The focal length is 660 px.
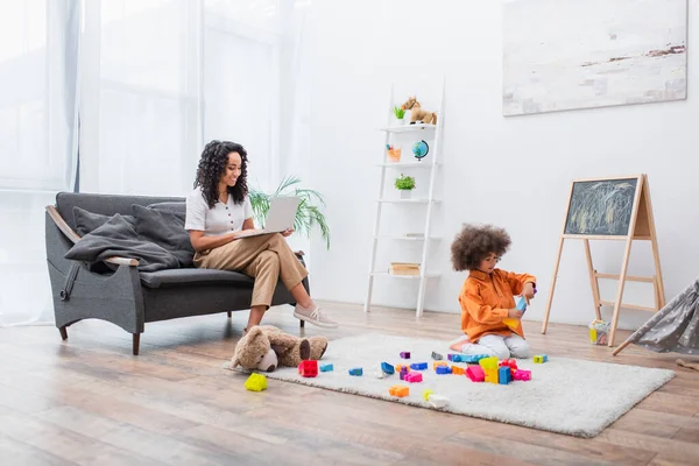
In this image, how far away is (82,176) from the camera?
4129 mm

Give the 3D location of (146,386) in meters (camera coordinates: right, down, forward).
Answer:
(-0.75, 0.56, 2.42)

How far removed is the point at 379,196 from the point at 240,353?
2.59 metres

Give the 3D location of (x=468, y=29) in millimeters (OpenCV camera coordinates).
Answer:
(850, -1448, 4668)

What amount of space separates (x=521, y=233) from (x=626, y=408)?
7.93 feet

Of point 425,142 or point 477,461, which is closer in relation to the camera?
point 477,461

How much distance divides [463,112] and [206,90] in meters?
1.90

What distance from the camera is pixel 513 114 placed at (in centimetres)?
444

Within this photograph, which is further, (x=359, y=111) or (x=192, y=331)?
(x=359, y=111)

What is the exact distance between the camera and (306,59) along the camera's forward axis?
5566 mm

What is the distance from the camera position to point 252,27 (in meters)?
5.28

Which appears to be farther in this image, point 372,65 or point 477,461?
point 372,65

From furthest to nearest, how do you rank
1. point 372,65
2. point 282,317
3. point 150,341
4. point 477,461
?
point 372,65 > point 282,317 > point 150,341 > point 477,461

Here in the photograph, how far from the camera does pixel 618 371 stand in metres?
2.65

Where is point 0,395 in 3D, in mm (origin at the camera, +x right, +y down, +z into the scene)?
(-1207, 562, 2268)

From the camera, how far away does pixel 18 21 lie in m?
3.84

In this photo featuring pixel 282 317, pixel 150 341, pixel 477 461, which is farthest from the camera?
pixel 282 317

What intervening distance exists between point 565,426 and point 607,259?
7.98ft

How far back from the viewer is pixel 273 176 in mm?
5480

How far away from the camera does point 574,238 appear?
3811mm

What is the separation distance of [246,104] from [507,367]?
3.48 m

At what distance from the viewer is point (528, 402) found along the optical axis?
7.03 ft

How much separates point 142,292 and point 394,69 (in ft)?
9.37
